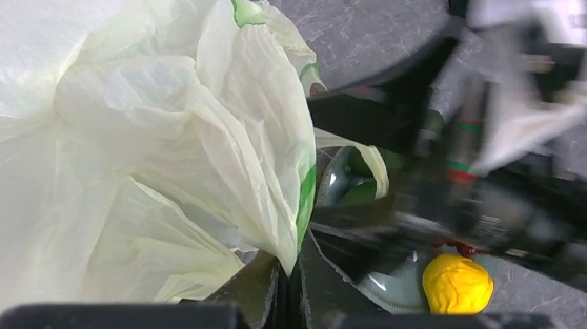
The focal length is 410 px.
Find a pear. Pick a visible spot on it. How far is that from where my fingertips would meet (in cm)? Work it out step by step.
Where the fingertips would meet: at (290, 232), depth: about 14.9 cm
Pear: at (458, 284), depth: about 37.2 cm
Forward = object depth - fingertip depth = 37.2 - 14.9 = 22.3 cm
Right of the fingertips: about 14.9 cm
Down from the fingertips: about 7.6 cm
Distance = sqrt(forward^2 + right^2 + down^2) = sqrt(22.3^2 + 14.9^2 + 7.6^2) = 27.9 cm
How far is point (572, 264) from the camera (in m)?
0.194
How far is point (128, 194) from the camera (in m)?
0.170
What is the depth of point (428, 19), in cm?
50.4
